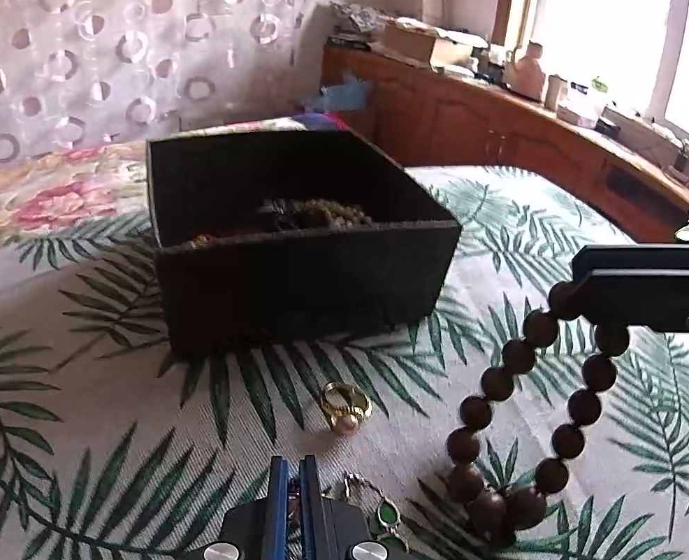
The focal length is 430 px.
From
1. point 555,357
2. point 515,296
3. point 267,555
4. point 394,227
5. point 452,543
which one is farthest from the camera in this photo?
point 515,296

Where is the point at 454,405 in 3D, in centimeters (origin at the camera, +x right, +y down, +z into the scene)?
(4.8, 5.2, 17.4)

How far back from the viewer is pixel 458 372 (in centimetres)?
19.0

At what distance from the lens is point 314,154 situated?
0.268m

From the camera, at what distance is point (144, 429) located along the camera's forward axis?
14.1cm

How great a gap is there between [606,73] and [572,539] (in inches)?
75.95

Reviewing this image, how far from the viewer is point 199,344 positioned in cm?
16.6

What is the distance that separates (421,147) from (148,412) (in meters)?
1.748

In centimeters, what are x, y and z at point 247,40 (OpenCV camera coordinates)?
(-41.4, -116.3, 178.7)

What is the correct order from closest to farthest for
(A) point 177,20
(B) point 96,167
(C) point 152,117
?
1. (B) point 96,167
2. (A) point 177,20
3. (C) point 152,117

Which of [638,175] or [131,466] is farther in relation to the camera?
[638,175]

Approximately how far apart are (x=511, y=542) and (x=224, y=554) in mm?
110

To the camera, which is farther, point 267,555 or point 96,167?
point 96,167

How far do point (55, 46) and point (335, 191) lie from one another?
71.53 inches

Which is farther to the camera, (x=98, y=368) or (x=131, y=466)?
(x=98, y=368)

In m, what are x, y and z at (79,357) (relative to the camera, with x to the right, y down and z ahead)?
(-0.117, 0.030, 0.162)

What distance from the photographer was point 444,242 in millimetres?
185

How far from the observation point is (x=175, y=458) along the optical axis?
0.134 metres

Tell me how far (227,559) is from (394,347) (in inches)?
5.47

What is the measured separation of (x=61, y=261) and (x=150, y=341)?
99 millimetres

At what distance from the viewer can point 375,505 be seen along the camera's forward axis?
5.20 inches

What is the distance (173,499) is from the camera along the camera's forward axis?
121 millimetres

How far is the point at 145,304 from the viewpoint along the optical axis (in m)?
0.195
